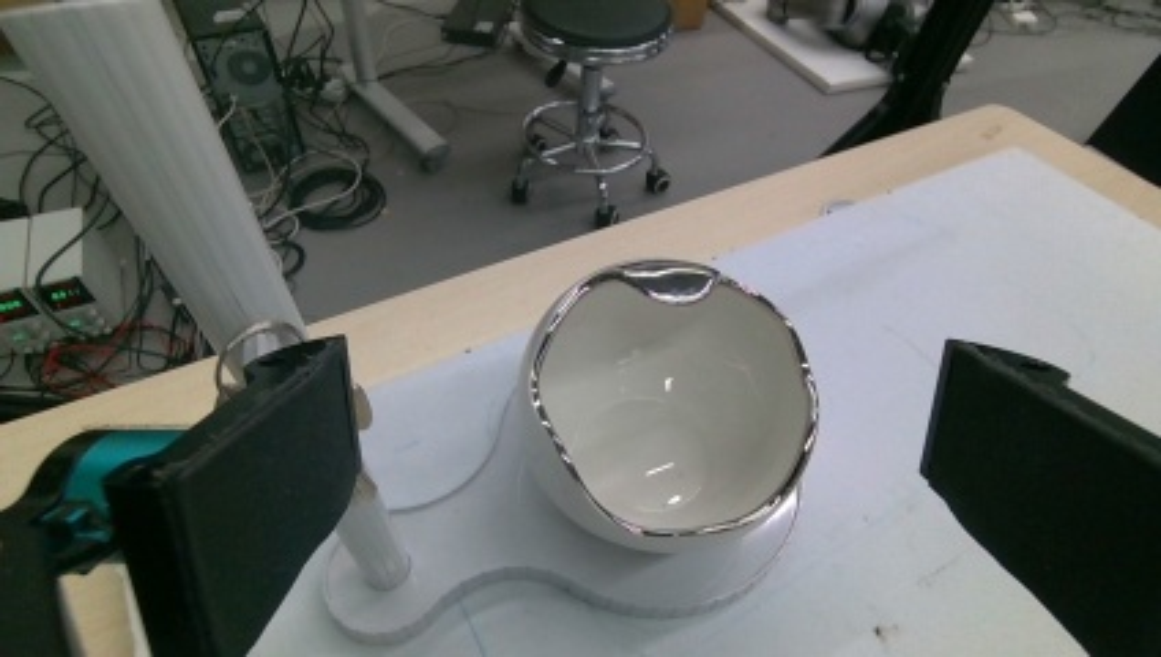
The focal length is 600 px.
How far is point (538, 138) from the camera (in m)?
1.577
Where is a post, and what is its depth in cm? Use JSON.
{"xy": [176, 234], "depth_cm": 10.8}
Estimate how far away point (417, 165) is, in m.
1.554
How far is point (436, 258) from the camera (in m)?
1.345
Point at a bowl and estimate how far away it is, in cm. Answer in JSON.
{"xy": [672, 411], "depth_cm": 32.5}
